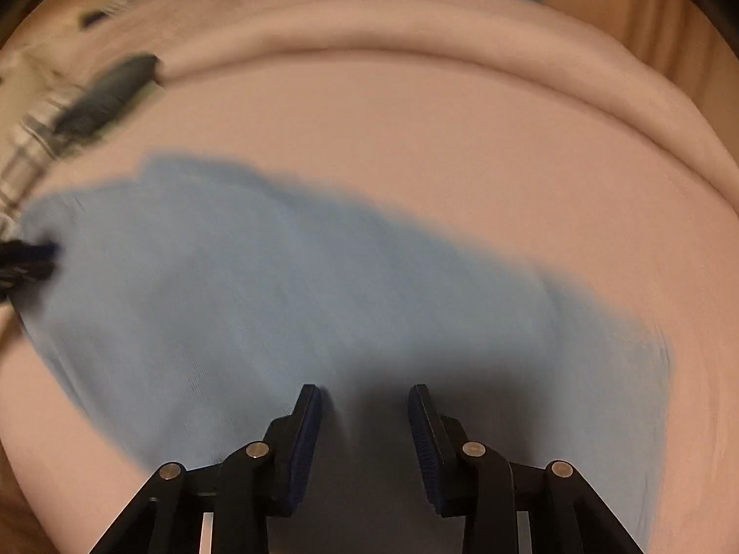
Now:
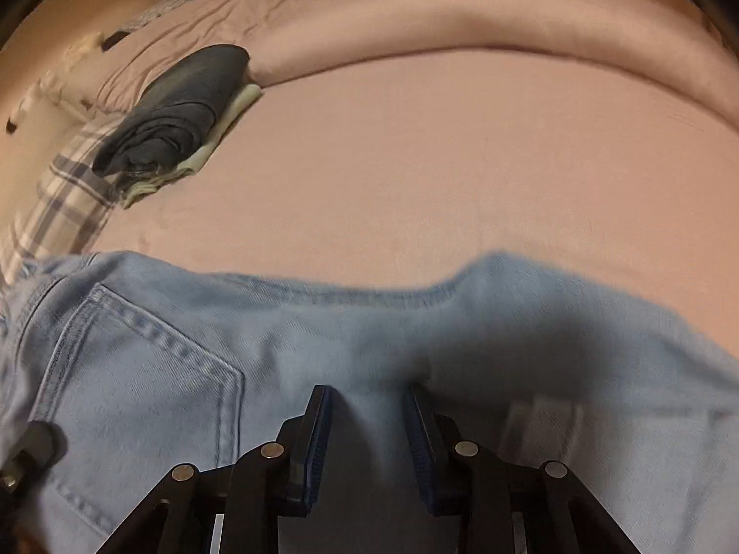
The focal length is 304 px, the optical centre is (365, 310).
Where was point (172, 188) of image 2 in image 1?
[90, 147]
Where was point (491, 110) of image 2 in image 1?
[239, 91]
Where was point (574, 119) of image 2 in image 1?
[283, 83]
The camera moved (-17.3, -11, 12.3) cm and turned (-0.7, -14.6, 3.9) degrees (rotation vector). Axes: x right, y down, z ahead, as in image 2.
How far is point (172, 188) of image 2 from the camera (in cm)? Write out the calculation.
In image 1: (90, 147)
Lens distortion: too large to triangulate
Estimated depth ~ 25.6 cm
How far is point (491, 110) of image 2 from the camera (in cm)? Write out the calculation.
In image 1: (239, 91)
Lens distortion: too large to triangulate
Estimated depth ~ 15.6 cm
